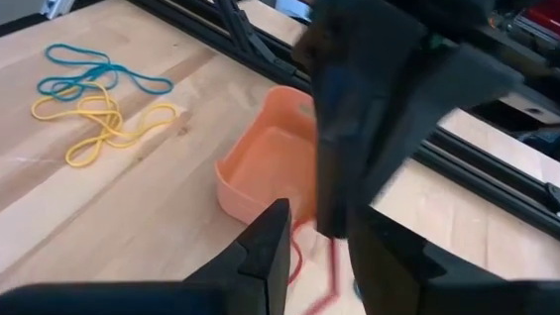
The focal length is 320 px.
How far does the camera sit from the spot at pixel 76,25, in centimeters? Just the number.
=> 41.4
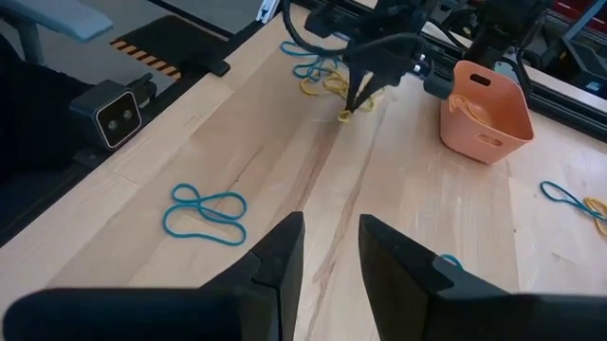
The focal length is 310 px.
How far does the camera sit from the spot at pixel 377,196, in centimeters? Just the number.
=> 33.8
